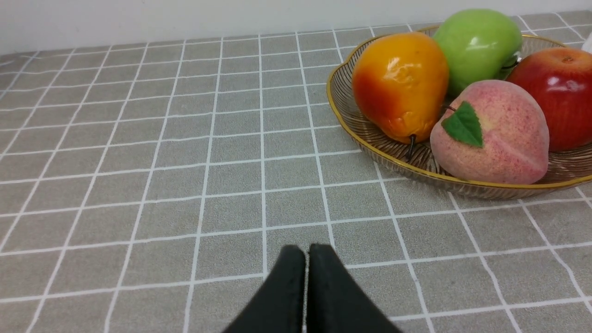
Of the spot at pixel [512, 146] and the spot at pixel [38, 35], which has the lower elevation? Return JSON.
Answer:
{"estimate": "spot at pixel [38, 35]"}
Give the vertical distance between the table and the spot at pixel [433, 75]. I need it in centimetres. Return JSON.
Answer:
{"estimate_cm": 6.4}
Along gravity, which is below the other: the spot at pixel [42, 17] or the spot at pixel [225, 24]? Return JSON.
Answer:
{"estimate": "spot at pixel [225, 24]"}
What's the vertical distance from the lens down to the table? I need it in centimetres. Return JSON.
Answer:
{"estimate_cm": 23.1}
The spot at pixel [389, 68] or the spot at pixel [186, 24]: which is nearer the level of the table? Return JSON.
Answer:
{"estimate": "spot at pixel [186, 24]"}
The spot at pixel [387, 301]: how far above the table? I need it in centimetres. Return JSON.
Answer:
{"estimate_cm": 0.0}
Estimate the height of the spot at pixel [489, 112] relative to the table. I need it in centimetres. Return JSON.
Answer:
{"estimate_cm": 7.3}
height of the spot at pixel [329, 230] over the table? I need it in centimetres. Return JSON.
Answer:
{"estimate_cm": 0.0}
